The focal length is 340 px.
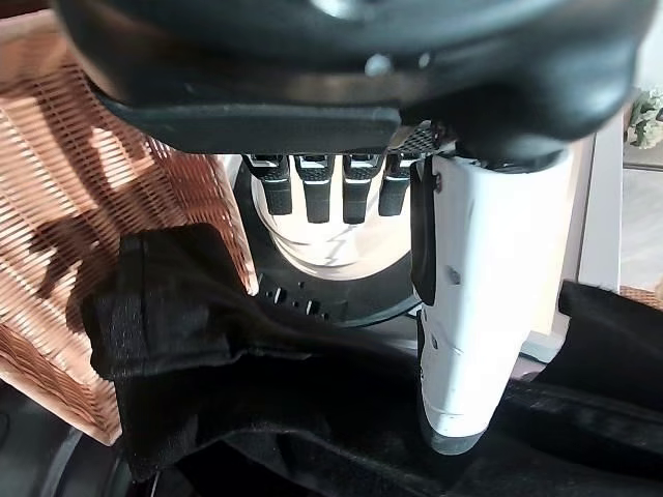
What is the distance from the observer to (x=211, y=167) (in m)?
0.37

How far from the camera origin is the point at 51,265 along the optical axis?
1.033 feet

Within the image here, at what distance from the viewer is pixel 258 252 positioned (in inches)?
20.57
